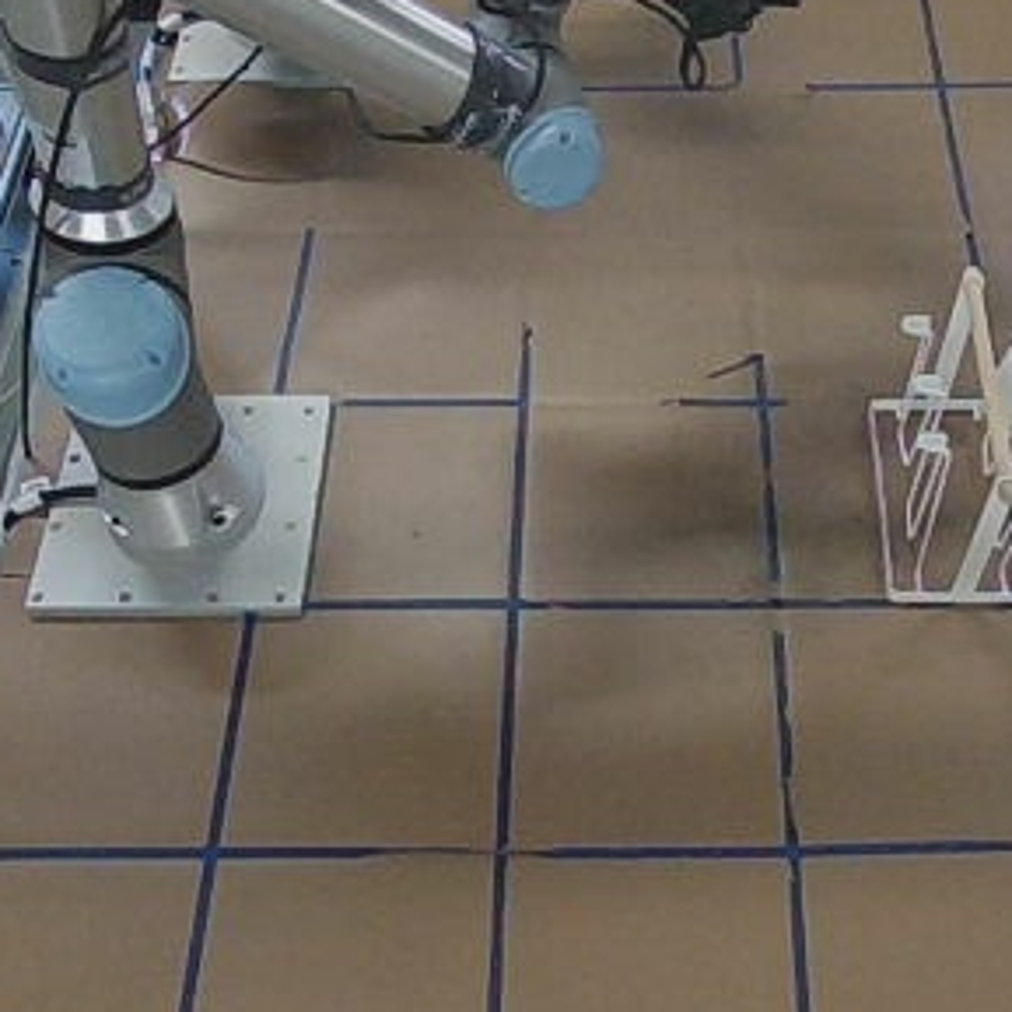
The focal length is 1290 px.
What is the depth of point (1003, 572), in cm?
118.7
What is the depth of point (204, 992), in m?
1.008
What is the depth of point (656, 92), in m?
1.531
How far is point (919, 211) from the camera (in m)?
1.432
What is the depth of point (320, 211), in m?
1.436
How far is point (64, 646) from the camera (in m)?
1.162
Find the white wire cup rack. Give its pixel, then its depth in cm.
(957, 491), 123.7 cm
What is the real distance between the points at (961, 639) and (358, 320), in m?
0.699
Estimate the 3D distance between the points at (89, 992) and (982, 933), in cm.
70.3
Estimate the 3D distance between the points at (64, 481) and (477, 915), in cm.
60.1
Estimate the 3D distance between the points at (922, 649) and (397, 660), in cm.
46.8
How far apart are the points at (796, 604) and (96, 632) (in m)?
0.637
